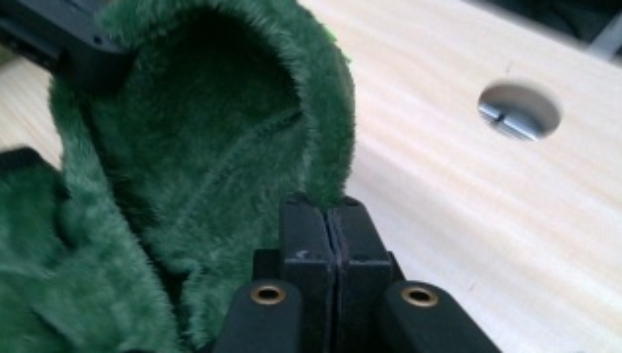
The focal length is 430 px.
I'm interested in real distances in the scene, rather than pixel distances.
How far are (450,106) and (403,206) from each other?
0.09 m

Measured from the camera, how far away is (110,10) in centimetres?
13.4

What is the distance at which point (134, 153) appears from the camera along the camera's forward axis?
0.16 metres

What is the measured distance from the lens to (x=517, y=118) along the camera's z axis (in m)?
0.29

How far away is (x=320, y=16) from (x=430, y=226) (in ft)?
0.65

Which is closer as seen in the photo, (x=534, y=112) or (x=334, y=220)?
(x=334, y=220)

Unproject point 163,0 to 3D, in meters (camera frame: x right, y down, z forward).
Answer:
(-0.045, -0.053, 0.128)

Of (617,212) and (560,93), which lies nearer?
(617,212)

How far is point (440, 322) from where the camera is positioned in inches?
2.53

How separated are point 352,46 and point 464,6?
102mm

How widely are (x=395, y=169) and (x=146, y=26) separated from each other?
0.17 meters

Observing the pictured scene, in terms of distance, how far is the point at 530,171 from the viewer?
0.844 feet

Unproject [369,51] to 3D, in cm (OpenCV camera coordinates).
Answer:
(4.2, -9.0, 31.9)

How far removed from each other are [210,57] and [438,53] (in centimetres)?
22.4

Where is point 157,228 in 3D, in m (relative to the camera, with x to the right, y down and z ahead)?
(-0.060, 0.020, 0.162)

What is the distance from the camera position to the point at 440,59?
31.5 cm

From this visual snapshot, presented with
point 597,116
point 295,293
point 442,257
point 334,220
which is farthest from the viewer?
point 597,116

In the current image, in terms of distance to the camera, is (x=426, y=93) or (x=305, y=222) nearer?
(x=305, y=222)

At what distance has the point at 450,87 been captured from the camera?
11.74 inches

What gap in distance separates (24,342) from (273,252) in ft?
0.44

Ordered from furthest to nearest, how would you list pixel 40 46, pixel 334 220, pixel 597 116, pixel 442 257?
pixel 597 116 → pixel 442 257 → pixel 40 46 → pixel 334 220

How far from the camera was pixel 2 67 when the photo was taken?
0.30 meters

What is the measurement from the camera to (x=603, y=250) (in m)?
0.23
